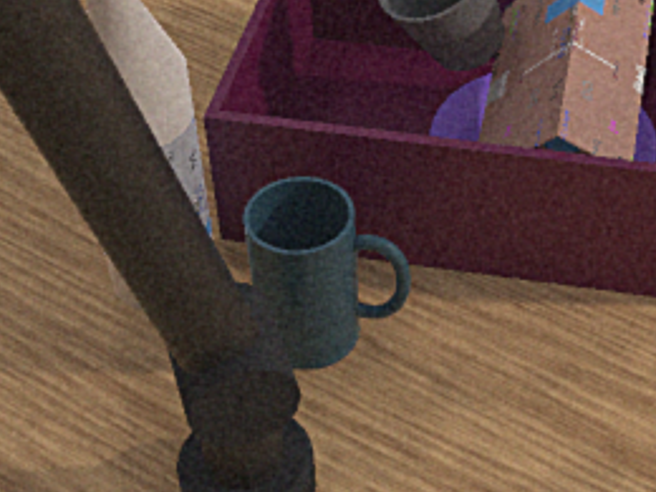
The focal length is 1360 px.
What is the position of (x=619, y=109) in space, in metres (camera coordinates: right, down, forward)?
(0.202, -0.094, 0.927)

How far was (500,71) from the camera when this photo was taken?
1003 mm

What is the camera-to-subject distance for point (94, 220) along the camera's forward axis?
654 millimetres

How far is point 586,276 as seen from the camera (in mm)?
960

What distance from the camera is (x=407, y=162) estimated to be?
3.028ft

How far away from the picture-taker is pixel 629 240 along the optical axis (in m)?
0.926

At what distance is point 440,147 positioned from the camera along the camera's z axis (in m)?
0.906

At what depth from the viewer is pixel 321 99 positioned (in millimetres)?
1128

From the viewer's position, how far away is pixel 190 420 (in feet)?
2.453

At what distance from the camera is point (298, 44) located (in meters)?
1.140
